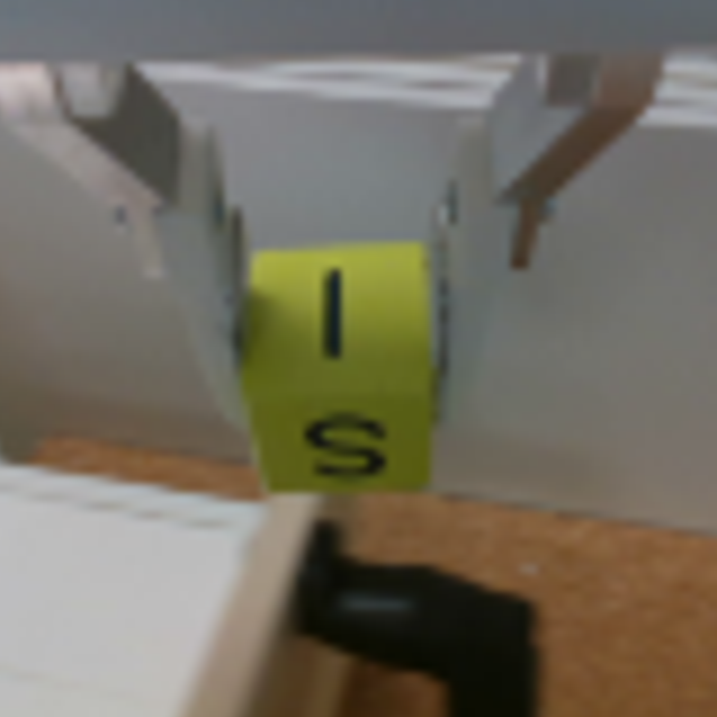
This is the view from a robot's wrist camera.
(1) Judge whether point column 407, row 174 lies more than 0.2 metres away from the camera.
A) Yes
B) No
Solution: A
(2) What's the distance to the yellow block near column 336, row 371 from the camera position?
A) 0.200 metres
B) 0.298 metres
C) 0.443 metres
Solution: A
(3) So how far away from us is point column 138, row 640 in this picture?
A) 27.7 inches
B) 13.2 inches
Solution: B
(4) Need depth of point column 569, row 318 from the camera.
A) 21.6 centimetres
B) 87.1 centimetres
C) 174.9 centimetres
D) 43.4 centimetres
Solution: D
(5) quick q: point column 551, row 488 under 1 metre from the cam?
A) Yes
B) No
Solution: A
